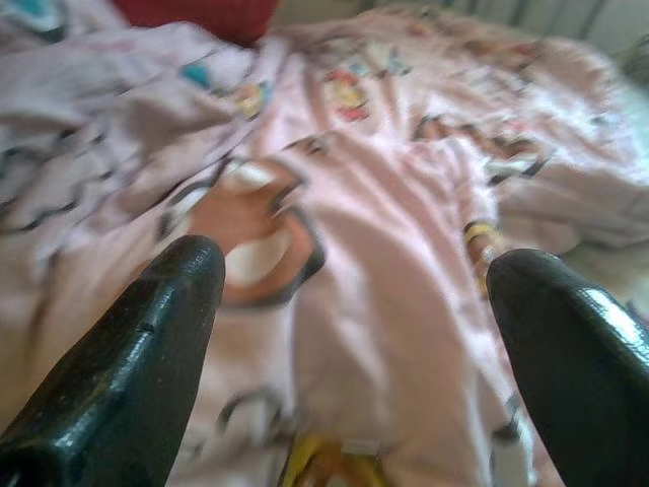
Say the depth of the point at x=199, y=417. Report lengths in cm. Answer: approximately 18.3 cm
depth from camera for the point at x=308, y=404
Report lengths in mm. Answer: approximately 228 mm
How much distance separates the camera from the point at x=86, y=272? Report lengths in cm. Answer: approximately 26.8 cm
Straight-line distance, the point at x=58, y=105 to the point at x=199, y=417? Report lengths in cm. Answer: approximately 27.2 cm
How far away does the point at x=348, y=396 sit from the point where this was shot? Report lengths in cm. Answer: approximately 23.2 cm
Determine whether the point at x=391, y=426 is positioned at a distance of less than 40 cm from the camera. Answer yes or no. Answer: yes
